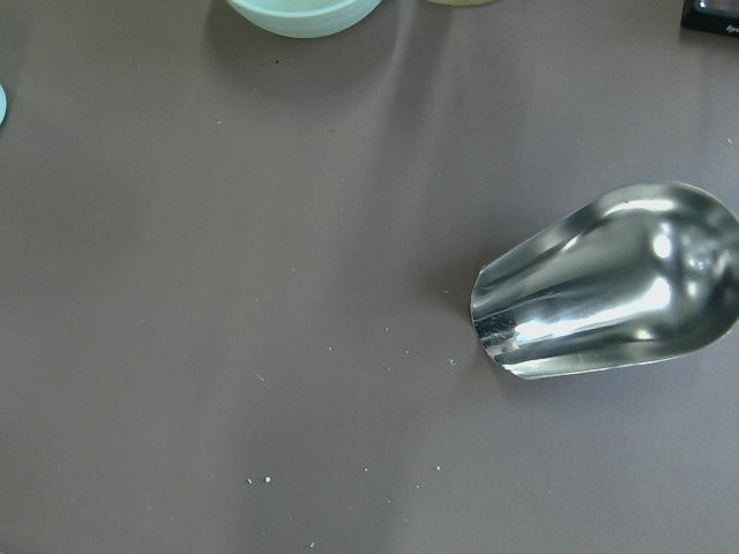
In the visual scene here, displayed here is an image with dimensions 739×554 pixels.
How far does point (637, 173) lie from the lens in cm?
33.9

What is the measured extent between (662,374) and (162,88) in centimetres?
37.5

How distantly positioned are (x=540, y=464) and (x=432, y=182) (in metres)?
0.185

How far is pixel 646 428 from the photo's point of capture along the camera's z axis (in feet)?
1.024

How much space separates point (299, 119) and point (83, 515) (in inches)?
11.25

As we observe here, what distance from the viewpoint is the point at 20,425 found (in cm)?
33.9

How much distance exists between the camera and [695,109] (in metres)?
0.343

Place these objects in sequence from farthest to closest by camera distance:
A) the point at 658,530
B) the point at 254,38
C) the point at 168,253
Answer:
the point at 254,38 → the point at 168,253 → the point at 658,530

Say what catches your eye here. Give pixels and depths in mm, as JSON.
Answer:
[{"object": "metal scoop", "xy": [611, 284], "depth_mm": 307}]

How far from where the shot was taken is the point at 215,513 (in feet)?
1.055

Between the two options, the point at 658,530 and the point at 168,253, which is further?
the point at 168,253

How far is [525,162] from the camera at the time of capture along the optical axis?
0.346 meters

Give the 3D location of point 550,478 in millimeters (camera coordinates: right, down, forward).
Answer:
(105, 119, 311)

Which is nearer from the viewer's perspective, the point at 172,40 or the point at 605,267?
the point at 605,267

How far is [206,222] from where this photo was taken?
35.4 centimetres

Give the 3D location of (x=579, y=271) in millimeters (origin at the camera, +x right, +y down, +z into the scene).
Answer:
(121, -2, 312)

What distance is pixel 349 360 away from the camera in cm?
33.2

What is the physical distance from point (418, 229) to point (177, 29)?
226 mm
